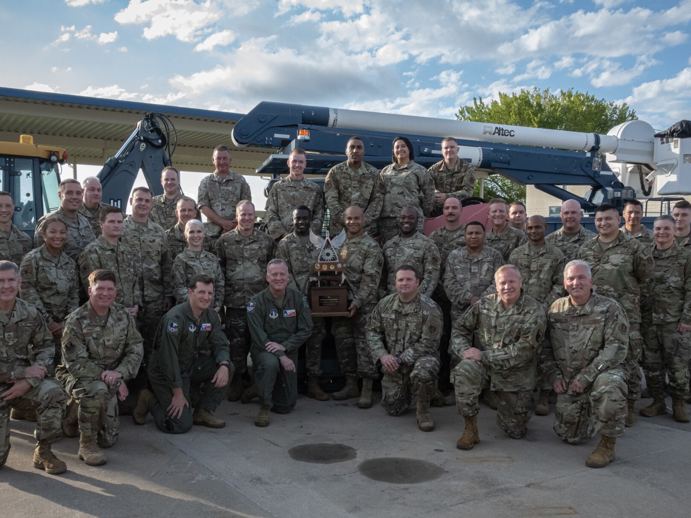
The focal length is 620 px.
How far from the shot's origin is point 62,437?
490cm

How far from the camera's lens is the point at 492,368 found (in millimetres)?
5035

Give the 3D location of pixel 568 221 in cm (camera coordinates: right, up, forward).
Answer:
(223, 38, 616)

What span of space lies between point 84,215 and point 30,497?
10.9 feet

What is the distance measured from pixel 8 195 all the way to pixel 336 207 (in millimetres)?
3267

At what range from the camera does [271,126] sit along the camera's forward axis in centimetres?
950

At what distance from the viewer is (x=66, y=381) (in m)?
4.69

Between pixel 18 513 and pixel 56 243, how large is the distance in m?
2.51

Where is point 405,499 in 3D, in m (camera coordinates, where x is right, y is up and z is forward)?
(0.37, -1.47, 3.79)

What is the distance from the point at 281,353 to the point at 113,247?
5.87ft

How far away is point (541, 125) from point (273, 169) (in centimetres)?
2064

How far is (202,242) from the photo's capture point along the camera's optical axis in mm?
6089

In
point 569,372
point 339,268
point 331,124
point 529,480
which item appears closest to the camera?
point 529,480

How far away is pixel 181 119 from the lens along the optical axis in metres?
17.3

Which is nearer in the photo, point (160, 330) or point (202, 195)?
point (160, 330)

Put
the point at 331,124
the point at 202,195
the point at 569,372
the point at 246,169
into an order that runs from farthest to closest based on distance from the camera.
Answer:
the point at 246,169 → the point at 331,124 → the point at 202,195 → the point at 569,372

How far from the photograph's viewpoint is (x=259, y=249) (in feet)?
21.1

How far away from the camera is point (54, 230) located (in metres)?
5.34

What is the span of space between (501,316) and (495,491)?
5.18 feet

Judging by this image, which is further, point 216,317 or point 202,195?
point 202,195

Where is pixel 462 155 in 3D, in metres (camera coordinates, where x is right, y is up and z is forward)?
(2.05, 1.82, 10.89)

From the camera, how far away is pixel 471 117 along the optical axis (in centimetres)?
2871
